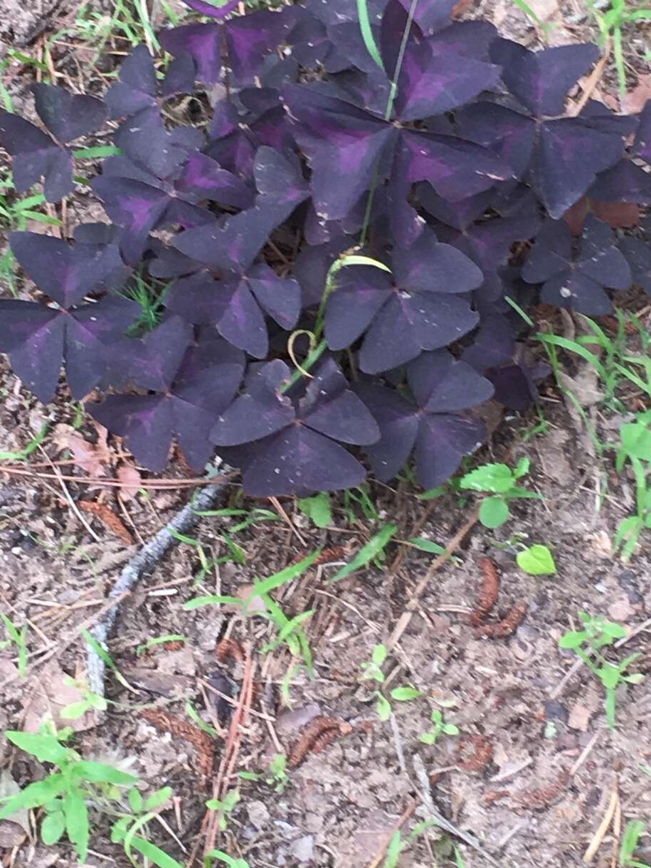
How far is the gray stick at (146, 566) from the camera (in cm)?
62.8
